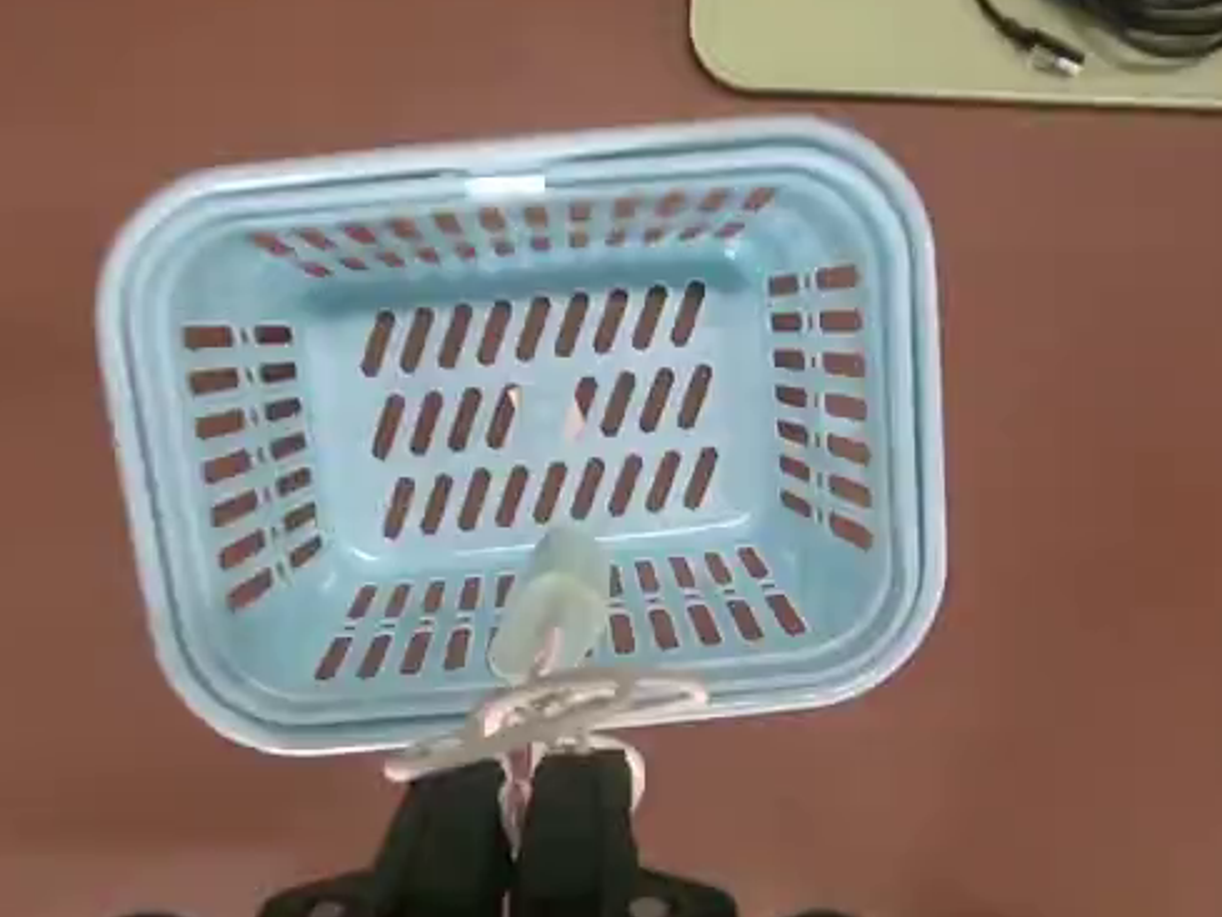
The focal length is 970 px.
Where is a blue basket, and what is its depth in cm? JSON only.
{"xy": [388, 363], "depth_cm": 54.7}
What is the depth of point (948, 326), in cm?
55.2
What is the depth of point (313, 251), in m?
0.440
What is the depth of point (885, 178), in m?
0.363
